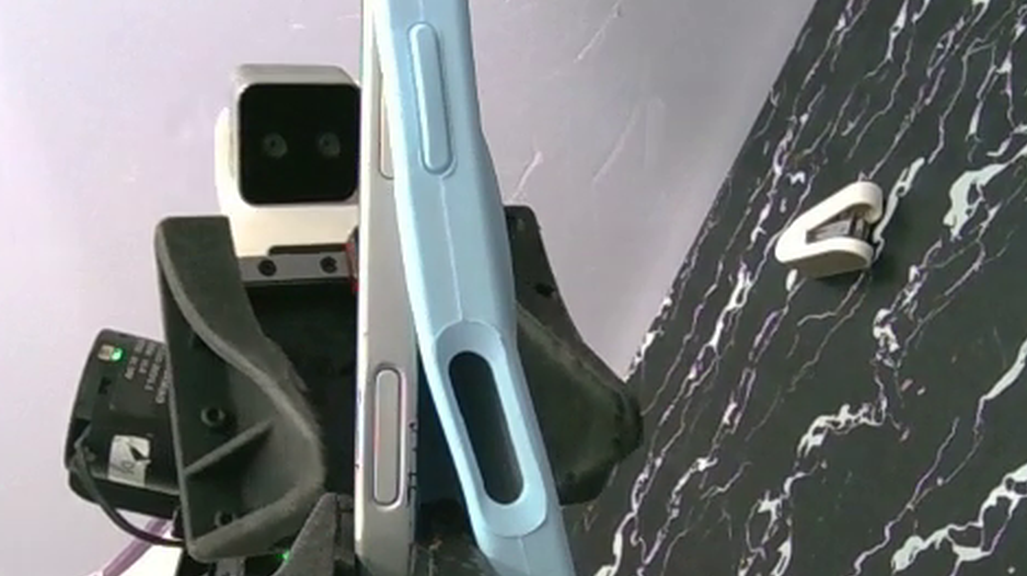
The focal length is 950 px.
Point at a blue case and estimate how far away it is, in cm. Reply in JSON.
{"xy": [452, 222], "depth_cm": 11.5}
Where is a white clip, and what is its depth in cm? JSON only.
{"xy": [826, 242], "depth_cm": 55.8}
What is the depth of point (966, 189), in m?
0.500
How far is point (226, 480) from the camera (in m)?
0.259
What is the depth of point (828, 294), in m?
0.578
